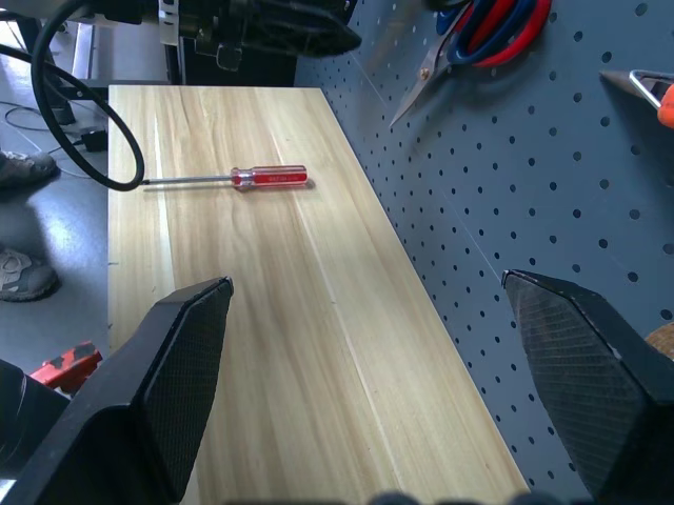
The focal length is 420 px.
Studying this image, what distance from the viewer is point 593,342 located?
0.231ft

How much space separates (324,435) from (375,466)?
4.3 centimetres

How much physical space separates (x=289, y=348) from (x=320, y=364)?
0.097 feet

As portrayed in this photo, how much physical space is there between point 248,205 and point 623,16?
34.3cm

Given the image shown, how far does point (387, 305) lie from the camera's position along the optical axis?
397mm

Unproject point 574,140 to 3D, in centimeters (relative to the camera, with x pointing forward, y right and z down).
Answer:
(24.0, 14.1, -6.6)

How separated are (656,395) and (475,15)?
0.914 feet

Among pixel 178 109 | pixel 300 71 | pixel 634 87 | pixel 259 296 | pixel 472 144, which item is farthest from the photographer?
pixel 300 71

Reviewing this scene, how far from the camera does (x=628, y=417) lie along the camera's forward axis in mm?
62

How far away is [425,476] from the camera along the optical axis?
12.11 inches

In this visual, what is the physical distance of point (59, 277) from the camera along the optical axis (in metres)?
1.031

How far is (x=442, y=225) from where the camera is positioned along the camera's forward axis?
375mm

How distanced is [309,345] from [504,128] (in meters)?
0.227

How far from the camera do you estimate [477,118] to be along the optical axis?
12.32 inches

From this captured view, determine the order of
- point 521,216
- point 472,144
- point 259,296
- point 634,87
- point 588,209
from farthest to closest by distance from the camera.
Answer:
point 259,296 → point 472,144 → point 521,216 → point 588,209 → point 634,87

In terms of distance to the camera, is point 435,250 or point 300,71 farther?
point 300,71

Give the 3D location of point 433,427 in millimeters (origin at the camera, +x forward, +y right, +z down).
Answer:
(332, 81, 140)

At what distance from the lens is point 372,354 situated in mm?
362

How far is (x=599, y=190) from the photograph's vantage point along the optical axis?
23.0 cm

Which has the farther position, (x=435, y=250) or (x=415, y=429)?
(x=435, y=250)

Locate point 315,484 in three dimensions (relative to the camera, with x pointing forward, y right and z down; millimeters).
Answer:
(289, -12, 162)

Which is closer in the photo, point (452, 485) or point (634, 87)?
point (634, 87)

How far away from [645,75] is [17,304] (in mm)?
1193
